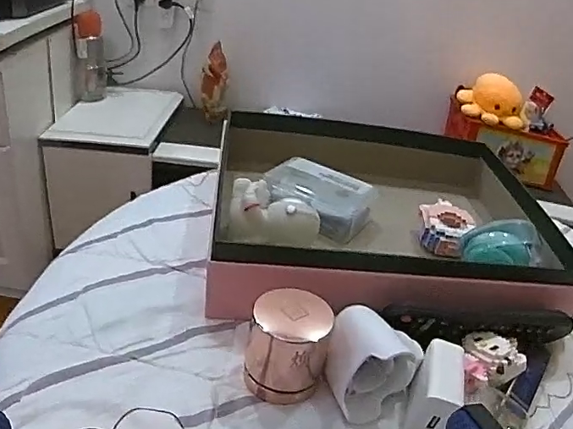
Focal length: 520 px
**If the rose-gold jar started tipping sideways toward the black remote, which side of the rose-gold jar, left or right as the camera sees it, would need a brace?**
right

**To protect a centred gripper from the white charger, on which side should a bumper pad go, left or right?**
right

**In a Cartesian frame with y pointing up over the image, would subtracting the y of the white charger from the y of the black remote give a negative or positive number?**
positive

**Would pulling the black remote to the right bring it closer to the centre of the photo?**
no

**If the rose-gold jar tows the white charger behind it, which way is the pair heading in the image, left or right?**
left

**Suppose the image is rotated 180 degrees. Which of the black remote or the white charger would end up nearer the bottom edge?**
the black remote

